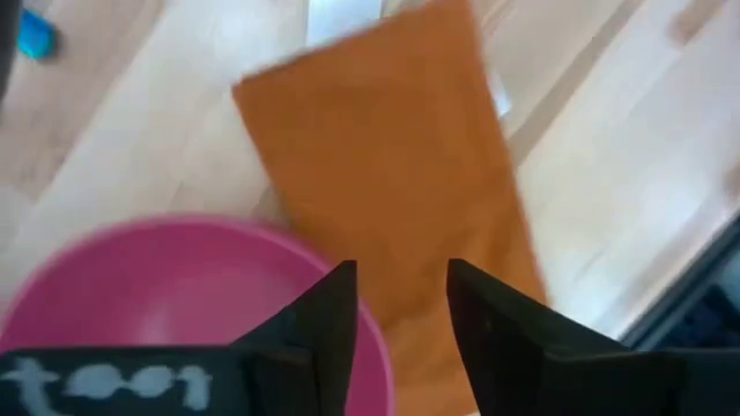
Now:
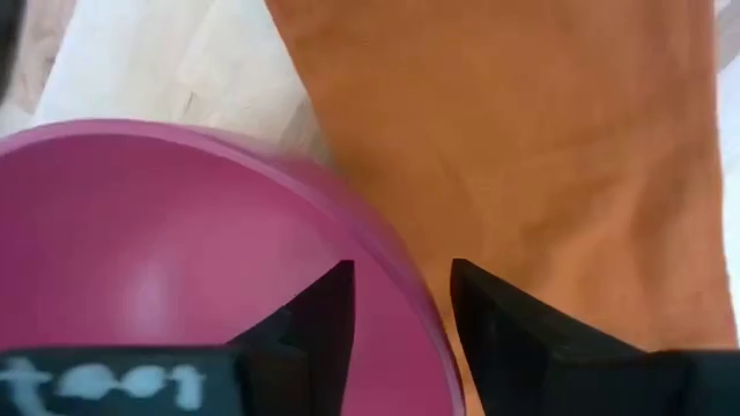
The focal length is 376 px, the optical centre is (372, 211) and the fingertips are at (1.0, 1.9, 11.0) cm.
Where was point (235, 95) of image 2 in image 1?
[214, 185]
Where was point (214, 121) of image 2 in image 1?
[198, 204]
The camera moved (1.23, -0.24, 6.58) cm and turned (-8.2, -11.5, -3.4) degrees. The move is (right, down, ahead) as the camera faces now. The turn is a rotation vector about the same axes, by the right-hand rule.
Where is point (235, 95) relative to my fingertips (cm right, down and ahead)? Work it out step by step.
In image 1: (214, 185)
Lens distortion: small
Corrected for the turn = (214, 185) rotated by (8.2, 11.5, 3.4) degrees = (298, 126)
Disparity in x = 298 - 235 = 63 px
Pixels from centre = 298 - 372 = -74 px
Depth = (focal length * move right - pixels from centre * move ahead) / disparity = (376 * 1.23 - (-74) * 6.58) / 63 = (462.48 - (-486.92)) / 63 = 949.4 / 63 = 15.1 cm
Right of the camera = (x - centre x) * depth / focal length = (235 - 372) * 15.1 / 376 = -5.5 cm
Down from the camera = (y - centre y) * depth / focal length = (95 - 211) * 15.1 / 376 = -4.7 cm
From the fingertips = (right, down, depth) - fingertips = (-5.5, -4.7, 15.1) - (1.0, 1.9, 11.0) = (-6.5, -6.6, 4.1) cm
Between the fingers? no
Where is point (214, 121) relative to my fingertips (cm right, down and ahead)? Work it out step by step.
In image 1: (198, 204)
Lens distortion: small
Corrected for the turn = (198, 204) rotated by (8.2, 11.5, 3.4) degrees = (283, 144)
Disparity in x = 283 - 214 = 69 px
Pixels from centre = 283 - 372 = -89 px
Depth = (focal length * move right - pixels from centre * move ahead) / disparity = (376 * 1.23 - (-89) * 6.58) / 69 = (462.48 - (-585.62)) / 69 = 1048.1 / 69 = 15.2 cm
Right of the camera = (x - centre x) * depth / focal length = (214 - 372) * 15.2 / 376 = -6.4 cm
Down from the camera = (y - centre y) * depth / focal length = (121 - 211) * 15.2 / 376 = -3.6 cm
From the fingertips = (right, down, depth) - fingertips = (-6.4, -3.6, 15.2) - (1.0, 1.9, 11.0) = (-7.4, -5.5, 4.2) cm
Between the fingers? no
